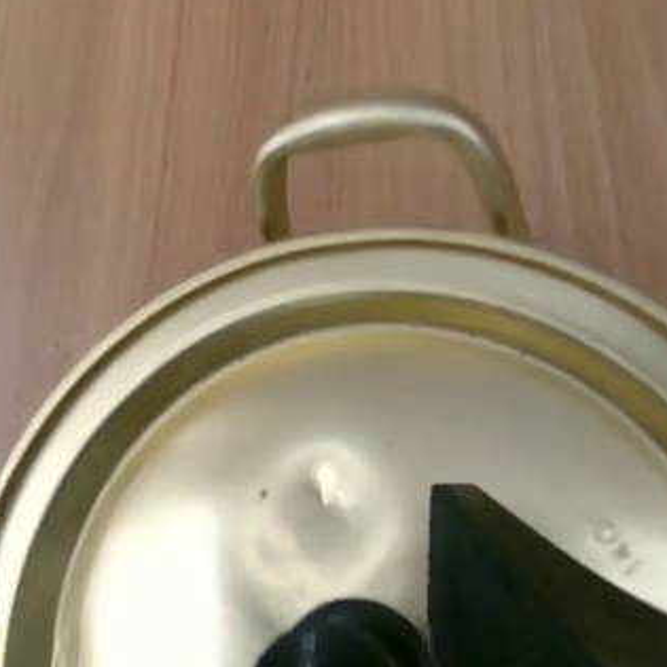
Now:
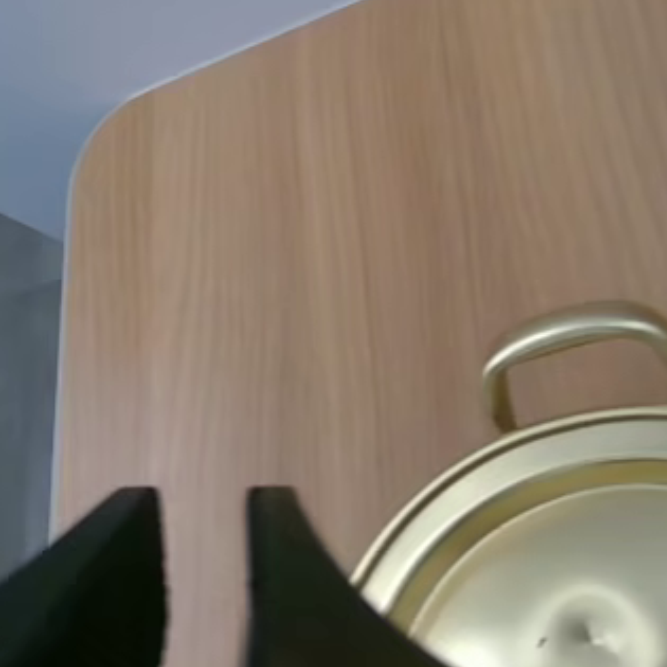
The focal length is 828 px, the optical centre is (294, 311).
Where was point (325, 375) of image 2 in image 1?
[103, 186]
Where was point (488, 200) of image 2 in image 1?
[327, 12]
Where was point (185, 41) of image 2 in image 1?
out of view
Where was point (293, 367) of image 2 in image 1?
[69, 172]
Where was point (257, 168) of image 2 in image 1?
out of view
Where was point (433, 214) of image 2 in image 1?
[262, 19]
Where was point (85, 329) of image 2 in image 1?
out of view
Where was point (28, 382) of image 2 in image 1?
out of view
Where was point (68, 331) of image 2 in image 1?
out of view
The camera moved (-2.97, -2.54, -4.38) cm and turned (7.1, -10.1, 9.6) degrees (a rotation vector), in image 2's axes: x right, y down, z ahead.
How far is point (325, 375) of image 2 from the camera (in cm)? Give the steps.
In image 1: (103, 186)
Lens distortion: small
Corrected for the turn = (103, 186) rotated by (-7.1, 10.1, -9.6) degrees = (244, 312)
Shift in x = 244 - 325 = -81 px
Pixels from centre = 244 - 294 = -50 px
Depth = (focal length × move right - pixels from centre × move ahead) / shift = (828 × (-2.97) - (-50) × (-4.38)) / (-81) = (-2459.16 - 219) / (-81) = -2678.16 / (-81) = 33.1 cm
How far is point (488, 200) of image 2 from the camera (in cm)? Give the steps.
In image 1: (327, 12)
Lens distortion: small
Corrected for the turn = (327, 12) rotated by (-7.1, 10.1, -9.6) degrees = (430, 106)
Shift in y = 106 - 200 = -94 px
Pixels from centre = 106 - 311 = -205 px
Depth = (focal length × move down - pixels from centre × move ahead) / shift = (828 × (-2.54) - (-205) × (-4.38)) / (-94) = (-2103.12 - 897.9) / (-94) = -3001.02 / (-94) = 31.9 cm
